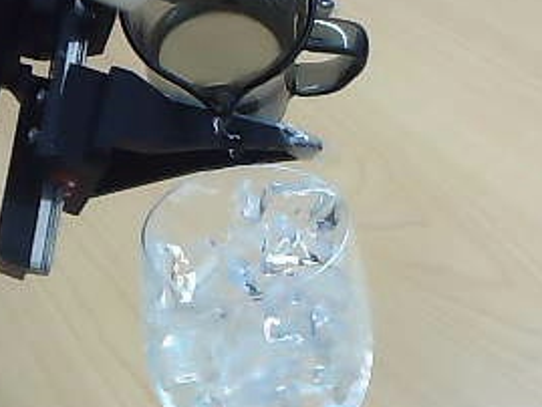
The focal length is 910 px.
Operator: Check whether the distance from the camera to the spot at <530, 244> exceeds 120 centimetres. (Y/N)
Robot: N.
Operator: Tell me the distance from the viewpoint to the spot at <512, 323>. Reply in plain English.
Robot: 51.0 centimetres, roughly.
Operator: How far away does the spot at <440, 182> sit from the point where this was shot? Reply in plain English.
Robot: The camera is 61.6 centimetres from the spot at <440, 182>.
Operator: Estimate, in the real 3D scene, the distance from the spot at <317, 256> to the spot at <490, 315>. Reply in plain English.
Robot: Close to 26.4 centimetres.
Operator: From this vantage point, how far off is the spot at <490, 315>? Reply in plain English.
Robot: It's about 51.5 centimetres away.
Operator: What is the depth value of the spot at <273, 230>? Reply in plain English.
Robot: The camera is 28.4 centimetres from the spot at <273, 230>.
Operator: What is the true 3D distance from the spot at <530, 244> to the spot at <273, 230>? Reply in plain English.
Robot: ~31.9 centimetres
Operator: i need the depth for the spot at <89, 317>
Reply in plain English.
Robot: Roughly 54.0 centimetres from the viewpoint.
